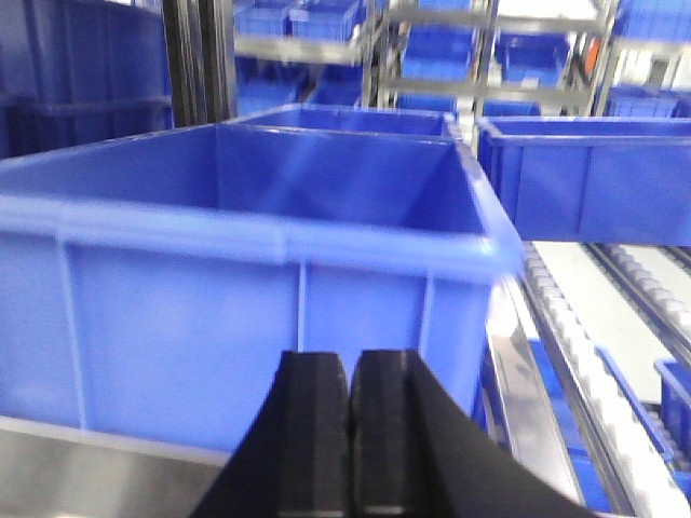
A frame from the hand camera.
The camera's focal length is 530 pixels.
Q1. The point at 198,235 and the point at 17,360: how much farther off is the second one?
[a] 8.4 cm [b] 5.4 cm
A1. [b]

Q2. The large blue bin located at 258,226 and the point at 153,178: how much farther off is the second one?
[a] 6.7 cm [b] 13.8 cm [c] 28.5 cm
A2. [c]

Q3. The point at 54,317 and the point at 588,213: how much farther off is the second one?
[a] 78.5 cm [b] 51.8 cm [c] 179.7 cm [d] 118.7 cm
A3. [b]

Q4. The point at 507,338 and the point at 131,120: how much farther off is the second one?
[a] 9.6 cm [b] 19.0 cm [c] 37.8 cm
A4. [c]

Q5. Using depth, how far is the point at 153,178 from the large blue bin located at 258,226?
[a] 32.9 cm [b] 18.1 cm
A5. [a]

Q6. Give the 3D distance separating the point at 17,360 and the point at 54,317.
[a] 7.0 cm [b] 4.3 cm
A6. [b]

